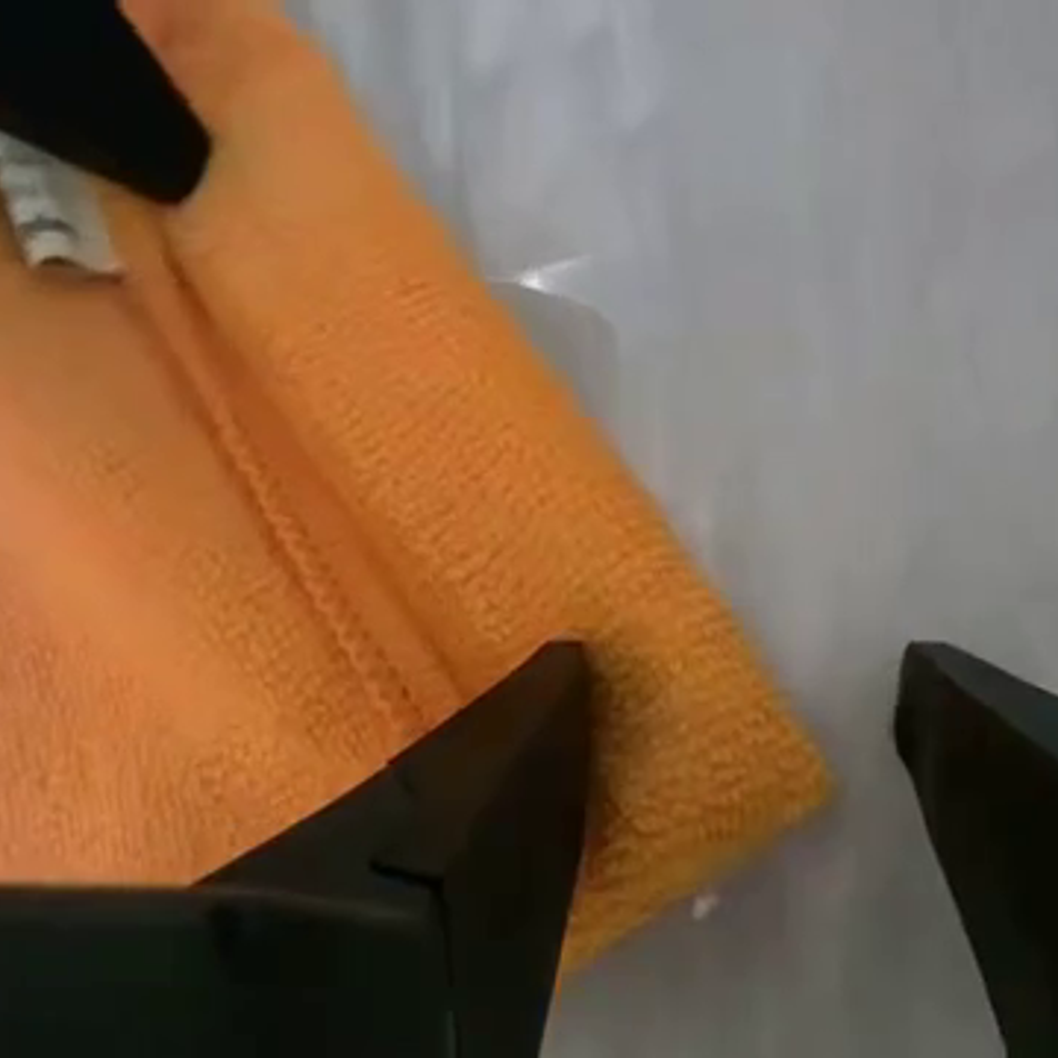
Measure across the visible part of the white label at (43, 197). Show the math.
True span ~ 1.1 cm
Endpoints: (6, 212), (88, 180)
Span in pixels = sqrt((88 - 6)**2 + (212 - 180)**2) = 88 px
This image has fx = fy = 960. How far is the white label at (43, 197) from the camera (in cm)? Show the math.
Depth = focal length * true span / span in pixels = 960 * 1.1 / 88 = 12.0 cm
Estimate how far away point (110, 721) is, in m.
0.118
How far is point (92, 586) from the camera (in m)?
0.122
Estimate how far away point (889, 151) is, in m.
0.124
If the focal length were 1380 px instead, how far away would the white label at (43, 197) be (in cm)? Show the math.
Depth = focal length * true span / span in pixels = 1380 * 1.1 / 88 = 17.3 cm
